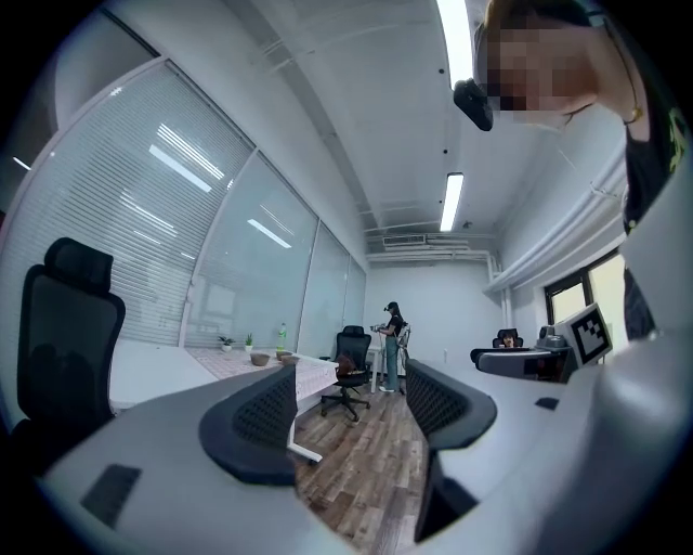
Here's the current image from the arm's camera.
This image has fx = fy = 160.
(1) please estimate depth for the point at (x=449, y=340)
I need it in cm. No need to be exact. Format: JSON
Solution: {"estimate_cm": 305}
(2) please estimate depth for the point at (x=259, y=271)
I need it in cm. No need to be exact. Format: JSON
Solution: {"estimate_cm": 123}
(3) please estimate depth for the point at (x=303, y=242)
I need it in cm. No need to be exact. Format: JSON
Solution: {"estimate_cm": 177}
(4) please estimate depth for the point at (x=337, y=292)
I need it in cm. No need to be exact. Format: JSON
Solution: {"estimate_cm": 255}
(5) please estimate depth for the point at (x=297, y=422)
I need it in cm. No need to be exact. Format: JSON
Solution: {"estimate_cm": 134}
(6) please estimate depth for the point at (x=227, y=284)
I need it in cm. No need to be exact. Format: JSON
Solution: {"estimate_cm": 97}
